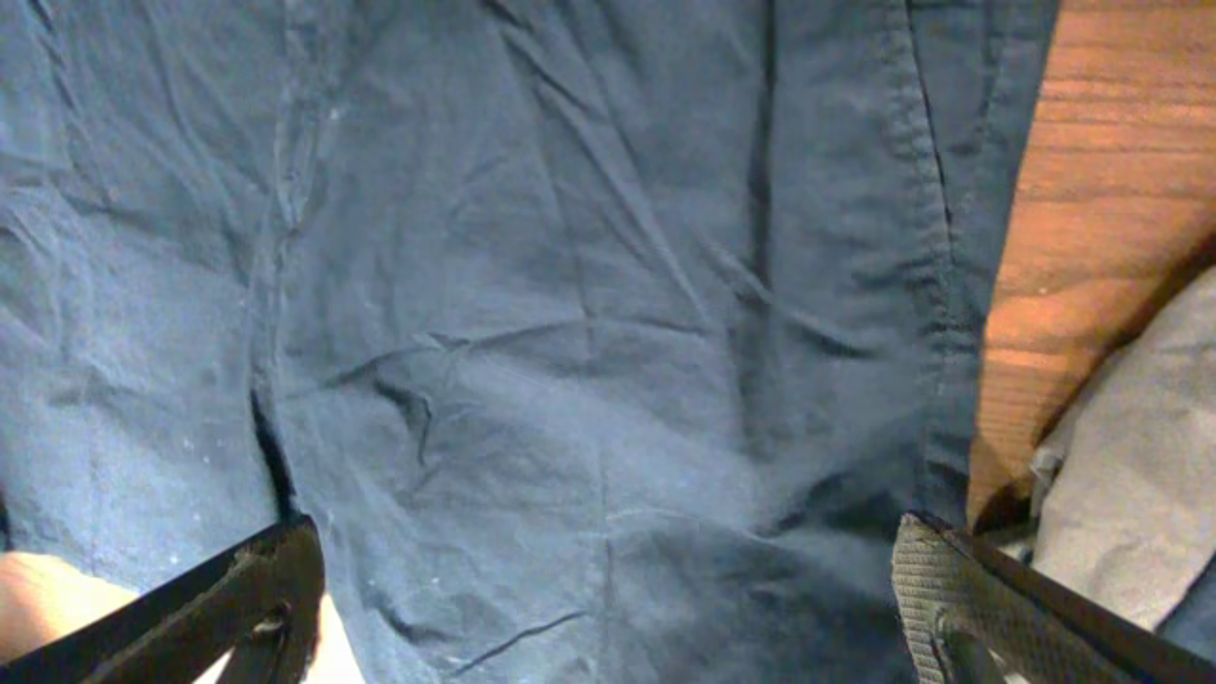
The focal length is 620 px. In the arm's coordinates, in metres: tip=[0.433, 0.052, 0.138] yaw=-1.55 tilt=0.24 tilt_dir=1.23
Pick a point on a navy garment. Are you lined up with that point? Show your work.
Navy garment: pixel (500, 278)
Spot straight below the gripper: (691, 302)
Offset right in the picture: about -0.076 m
Offset up in the picture: about 0.004 m
Picture right, in the arm's axes = (cos(yaw), sin(yaw)) = (cos(-1.55), sin(-1.55)) = (0.021, -1.000)
Picture up, in the arm's axes = (-sin(yaw), cos(yaw)) = (1.000, 0.021)
Move = offset right * picture right + offset up * picture up = -0.076 * (0.021, -1.000) + 0.004 * (1.000, 0.021) = (0.002, 0.076) m
Target = tip + move = (0.433, 0.052) + (0.002, 0.076) = (0.435, 0.128) m
Distance to move = sqrt(0.002^2 + 0.076^2) = 0.076 m
Lined up (within 0.02 m)? 0.076 >= 0.02, so no
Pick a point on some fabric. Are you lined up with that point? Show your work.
Fabric: pixel (1125, 458)
Spot straight below the gripper: (691, 302)
Offset right in the picture: about 0.137 m
Offset up in the picture: about -0.032 m
Picture right, in the arm's axes = (cos(yaw), sin(yaw)) = (cos(-1.55), sin(-1.55)) = (0.021, -1.000)
Picture up, in the arm's axes = (-sin(yaw), cos(yaw)) = (1.000, 0.021)
Move = offset right * picture right + offset up * picture up = 0.137 * (0.021, -1.000) + (-0.032) * (1.000, 0.021) = (-0.029, -0.138) m
Target = tip + move = (0.433, 0.052) + (-0.029, -0.138) = (0.404, -0.086) m
Distance to move = sqrt((-0.029)^2 + (-0.138)^2) = 0.141 m
Lined up (within 0.02 m)? 0.141 >= 0.02, so no
